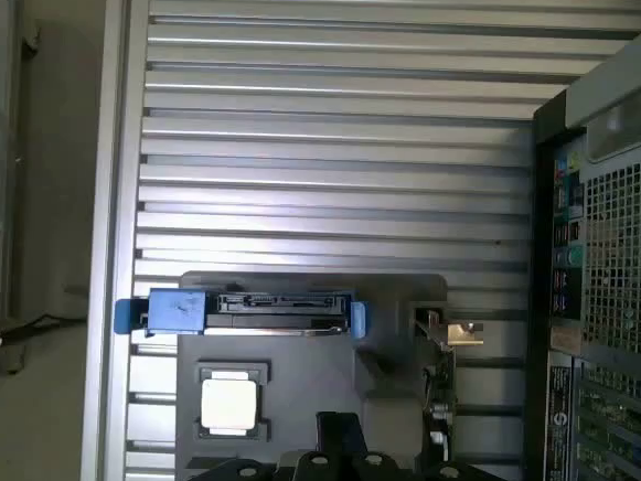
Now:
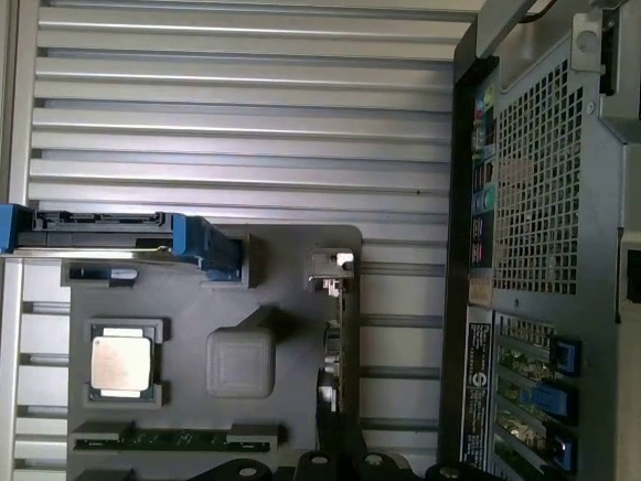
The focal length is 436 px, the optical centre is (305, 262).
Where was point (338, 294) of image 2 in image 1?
[451, 350]
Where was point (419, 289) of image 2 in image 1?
[500, 332]
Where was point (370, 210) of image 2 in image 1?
[453, 259]
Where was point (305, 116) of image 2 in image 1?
[392, 171]
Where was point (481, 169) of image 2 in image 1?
[564, 226]
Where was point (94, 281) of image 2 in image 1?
hidden
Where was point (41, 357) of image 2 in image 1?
[146, 396]
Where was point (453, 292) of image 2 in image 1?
[534, 337]
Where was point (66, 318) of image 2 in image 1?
[172, 359]
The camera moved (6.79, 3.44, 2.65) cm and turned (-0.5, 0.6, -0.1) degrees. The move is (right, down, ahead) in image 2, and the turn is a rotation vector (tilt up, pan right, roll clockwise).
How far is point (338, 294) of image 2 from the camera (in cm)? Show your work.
In image 1: (451, 350)
Lens distortion: small
With the camera's turn undone = (451, 350) rotated by (0.5, -0.6, 0.1) degrees = (446, 346)
Parallax in x = 446 - 338 = 108 px
Pixels from centre = 446 - 305 = 141 px
Depth = (focal length × move right - pixels from centre × move ahead) / parallax = (436 × 6.79 - 141 × 2.65) / 108 = (2960.44 - 373.65) / 108 = 2586.79 / 108 = 24.0 cm
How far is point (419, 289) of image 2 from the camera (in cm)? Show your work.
In image 1: (500, 332)
Lens distortion: small
With the camera's turn undone = (500, 332) rotated by (0.5, -0.6, 0.1) degrees = (494, 328)
Parallax in x = 494 - 419 = 75 px
Pixels from centre = 494 - 305 = 189 px
Depth = (focal length × move right - pixels from centre × move ahead) / parallax = (436 × 6.79 - 189 × 2.65) / 75 = (2960.44 - 500.85) / 75 = 2459.59 / 75 = 32.8 cm
